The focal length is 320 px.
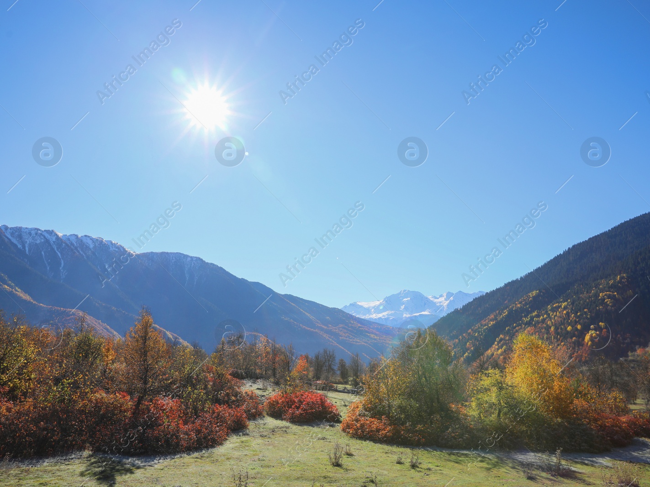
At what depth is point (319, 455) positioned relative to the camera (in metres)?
18.5

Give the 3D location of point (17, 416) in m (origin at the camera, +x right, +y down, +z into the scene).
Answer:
(-15.10, 8.58, 15.47)

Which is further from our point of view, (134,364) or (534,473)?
(134,364)

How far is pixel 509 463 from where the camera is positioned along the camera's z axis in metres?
20.0

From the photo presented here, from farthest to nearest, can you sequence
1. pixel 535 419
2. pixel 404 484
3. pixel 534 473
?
pixel 535 419 > pixel 534 473 > pixel 404 484

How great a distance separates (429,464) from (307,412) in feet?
49.7

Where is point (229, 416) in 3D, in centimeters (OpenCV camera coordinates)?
(-746, 1371, 2486)

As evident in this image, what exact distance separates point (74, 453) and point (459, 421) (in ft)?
82.4

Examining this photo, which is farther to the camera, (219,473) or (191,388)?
(191,388)

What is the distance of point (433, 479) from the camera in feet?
50.3

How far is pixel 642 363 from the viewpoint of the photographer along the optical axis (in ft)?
215

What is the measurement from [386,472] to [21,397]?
20976 millimetres

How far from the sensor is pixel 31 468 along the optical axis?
13.2 m

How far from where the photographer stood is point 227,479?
13.4 meters

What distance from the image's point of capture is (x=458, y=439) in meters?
23.7

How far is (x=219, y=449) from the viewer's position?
64.1 feet

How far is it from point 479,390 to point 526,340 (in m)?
11.4

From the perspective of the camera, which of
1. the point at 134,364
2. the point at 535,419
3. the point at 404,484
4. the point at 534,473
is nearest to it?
the point at 404,484

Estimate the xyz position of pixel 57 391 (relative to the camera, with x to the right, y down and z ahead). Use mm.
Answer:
(-15457, 8657, 18218)

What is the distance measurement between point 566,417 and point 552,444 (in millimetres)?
5022

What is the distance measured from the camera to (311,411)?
3101 cm

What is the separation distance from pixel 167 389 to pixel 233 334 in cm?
4558

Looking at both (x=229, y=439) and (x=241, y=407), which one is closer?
(x=229, y=439)
